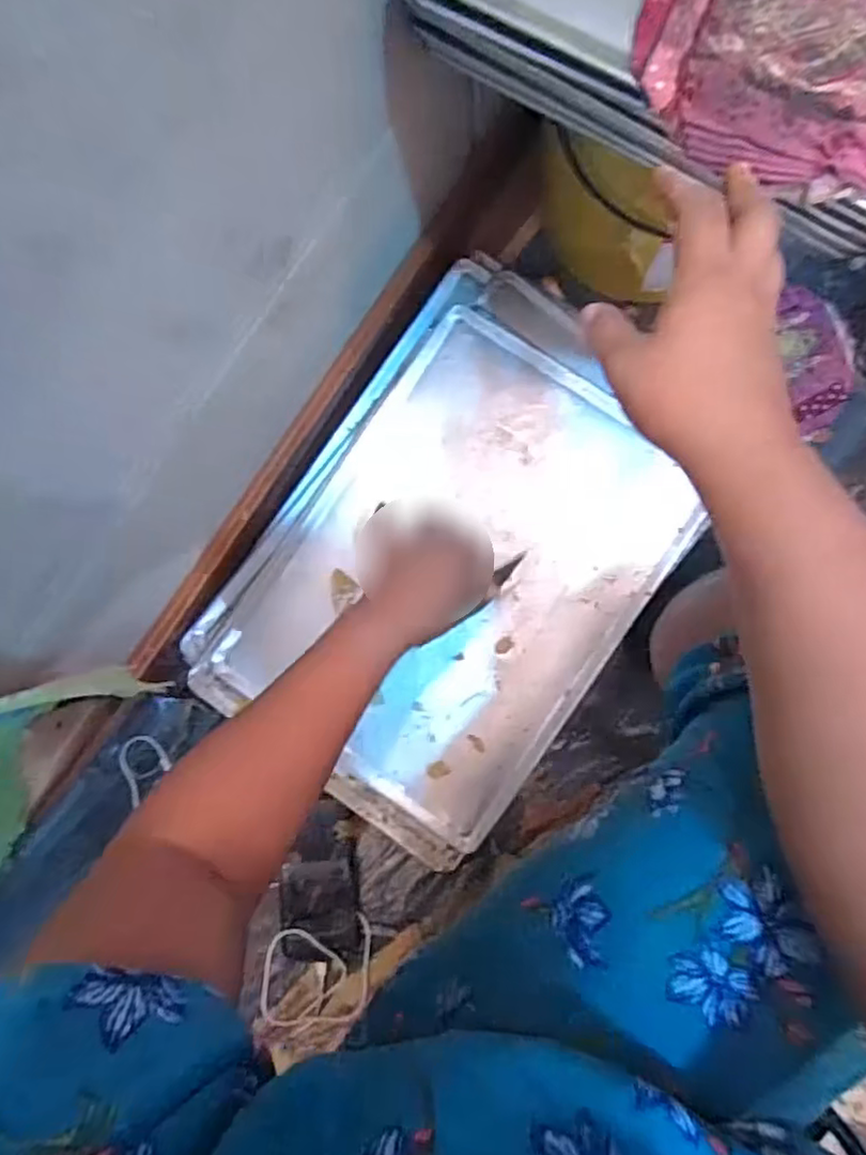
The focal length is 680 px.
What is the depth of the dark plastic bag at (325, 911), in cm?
75.1
